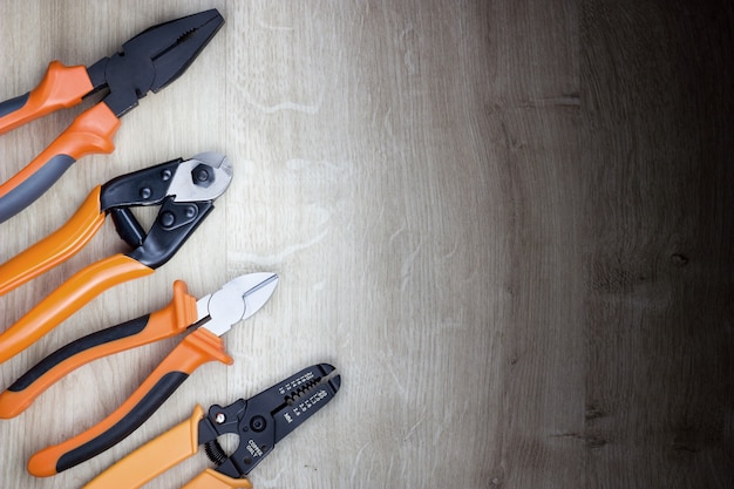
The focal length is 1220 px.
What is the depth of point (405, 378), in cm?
67.9
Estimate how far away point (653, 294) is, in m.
0.688
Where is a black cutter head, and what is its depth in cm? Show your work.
Pixel: (266, 418)
Edges: (208, 455), (335, 374)
Span in pixels = √((335 − 208)² + (455 − 374)²) = 151 px
Real span ≈ 8.1 cm
Distance = focal length × real span / span in pixels = 1220 × 8.1 / 151 = 65.4 cm
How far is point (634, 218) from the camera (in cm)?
68.7
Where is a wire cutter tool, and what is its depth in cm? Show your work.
Pixel: (160, 380)
Edges: (28, 462), (274, 274)
Span in pixels = √((274 − 28)² + (462 − 274)²) = 310 px
Real span ≈ 16.2 cm
Distance = focal length × real span / span in pixels = 1220 × 16.2 / 310 = 63.8 cm
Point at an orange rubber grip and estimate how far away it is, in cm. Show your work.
Pixel: (134, 406)
Edges: (38, 476), (218, 338)
Span in pixels = √((218 − 38)² + (476 − 338)²) = 227 px
Real span ≈ 11.9 cm
Distance = focal length × real span / span in pixels = 1220 × 11.9 / 227 = 64.0 cm
